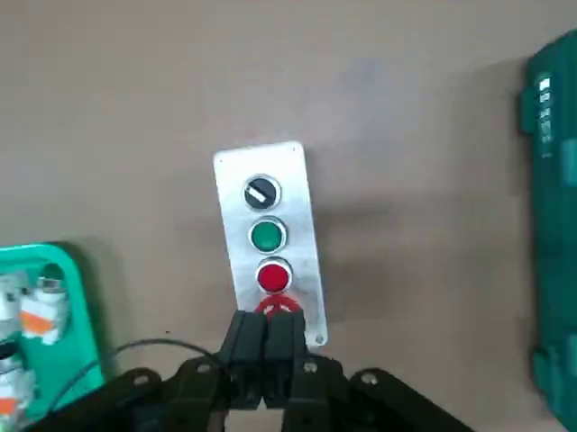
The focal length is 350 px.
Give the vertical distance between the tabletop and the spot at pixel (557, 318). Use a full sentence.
Relative to the tabletop, the height of the spot at pixel (557, 318) is 3.7 centimetres.
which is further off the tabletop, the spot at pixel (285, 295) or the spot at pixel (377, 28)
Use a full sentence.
Of the spot at pixel (285, 295) and the spot at pixel (377, 28), the spot at pixel (285, 295) is higher.
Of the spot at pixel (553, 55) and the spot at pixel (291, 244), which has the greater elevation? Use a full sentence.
The one that's higher is the spot at pixel (291, 244).
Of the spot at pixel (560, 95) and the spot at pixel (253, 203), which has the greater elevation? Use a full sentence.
The one that's higher is the spot at pixel (253, 203).
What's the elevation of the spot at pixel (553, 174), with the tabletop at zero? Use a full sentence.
Relative to the tabletop, the height of the spot at pixel (553, 174) is 3.9 centimetres.
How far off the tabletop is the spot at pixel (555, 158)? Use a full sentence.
Measured up from the tabletop, the spot at pixel (555, 158) is at 4.4 centimetres.
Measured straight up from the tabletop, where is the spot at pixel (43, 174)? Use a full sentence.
Relative to the tabletop, the height of the spot at pixel (43, 174) is 0.0 centimetres.
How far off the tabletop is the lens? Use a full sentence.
The camera is 33.8 centimetres above the tabletop.
